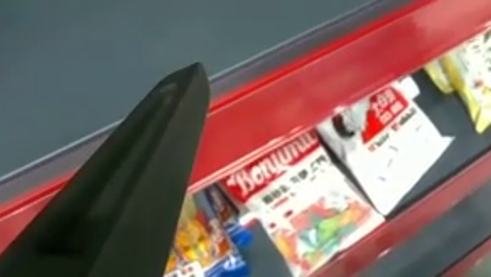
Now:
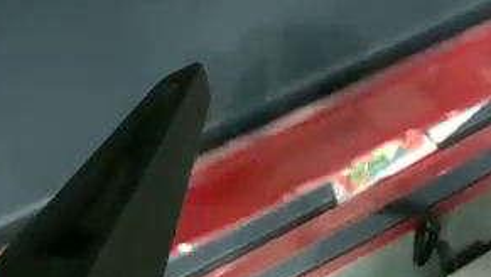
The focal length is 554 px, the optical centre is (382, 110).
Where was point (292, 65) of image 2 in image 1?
[223, 54]
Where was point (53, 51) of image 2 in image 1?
[33, 61]
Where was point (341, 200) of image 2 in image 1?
out of view
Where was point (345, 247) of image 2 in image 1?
out of view
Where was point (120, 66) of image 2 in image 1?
[87, 66]
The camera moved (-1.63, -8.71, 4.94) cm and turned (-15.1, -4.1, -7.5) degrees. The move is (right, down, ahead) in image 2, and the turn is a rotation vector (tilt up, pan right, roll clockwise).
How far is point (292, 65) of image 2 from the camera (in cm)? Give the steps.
In image 1: (223, 54)
Lens distortion: small
With the camera's turn undone = (223, 54) rotated by (15.1, 4.1, 7.5) degrees = (275, -118)
Shift in y = -118 − 65 = -183 px
Pixels from centre = -118 − 110 = -228 px
Depth = (focal length × move down − pixels from centre × move ahead) ÷ shift = (554 × (-8.71) − (-228) × 4.94) ÷ (-183) = (-4825.34 − (-1126.32)) ÷ (-183) = -3699.02 ÷ (-183) = 20.2 cm
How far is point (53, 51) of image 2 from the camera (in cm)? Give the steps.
In image 1: (33, 61)
Lens distortion: small
With the camera's turn undone = (33, 61) rotated by (15.1, 4.1, 7.5) degrees = (83, -133)
Shift in y = -133 − 51 = -184 px
Pixels from centre = -133 − 110 = -243 px
Depth = (focal length × move down − pixels from centre × move ahead) ÷ shift = (554 × (-8.71) − (-243) × 4.94) ÷ (-184) = (-4825.34 − (-1200.42)) ÷ (-184) = -3624.92 ÷ (-184) = 19.7 cm
